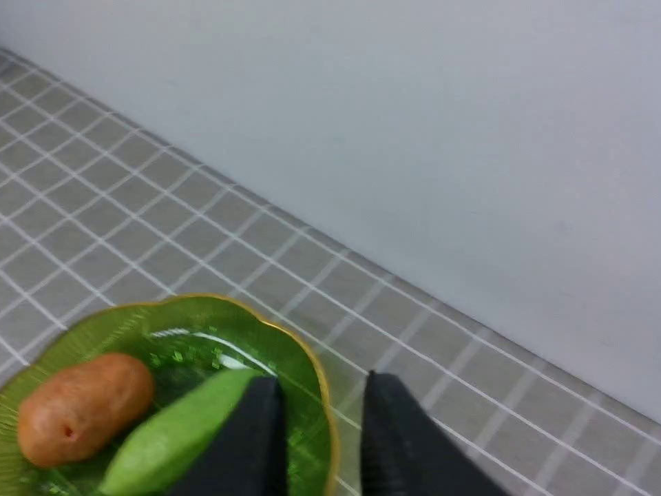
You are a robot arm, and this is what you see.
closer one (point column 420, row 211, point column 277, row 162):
point column 420, row 211
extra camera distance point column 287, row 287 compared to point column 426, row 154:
119 mm
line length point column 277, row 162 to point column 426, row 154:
152 mm
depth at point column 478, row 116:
338 mm
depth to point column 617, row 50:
269 mm
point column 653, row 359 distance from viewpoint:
403 mm
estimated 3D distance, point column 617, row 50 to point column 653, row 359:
218 mm
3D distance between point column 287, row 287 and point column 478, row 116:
224 mm
